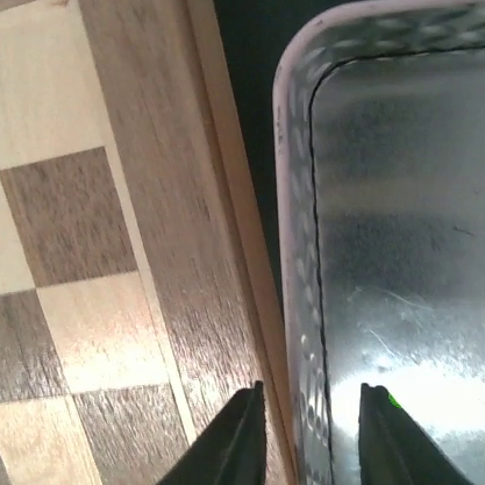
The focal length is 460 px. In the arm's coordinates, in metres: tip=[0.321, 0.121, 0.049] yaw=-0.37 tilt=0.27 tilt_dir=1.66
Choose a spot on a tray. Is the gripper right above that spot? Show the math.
Tray: pixel (475, 138)
Where the gripper would land: (326, 341)
Gap right in the image ≈ 0.038 m
Gap up in the image ≈ 0.057 m
Image right, in the arm's axes = (cos(yaw), sin(yaw)) = (cos(-0.37), sin(-0.37)) = (0.932, -0.362)
Image up, in the arm's axes = (-sin(yaw), cos(yaw)) = (0.362, 0.932)
Move = gap right · image right + gap up · image up = 0.038 · (0.932, -0.362) + 0.057 · (0.362, 0.932) = (0.056, 0.039) m
Target = tip + move = (0.321, 0.121) + (0.056, 0.039) = (0.377, 0.160) m
Distance to move = √(0.056² + 0.039²) = 0.068 m
Lined up (within 0.02 m)? 0.068 ≥ 0.02, so no
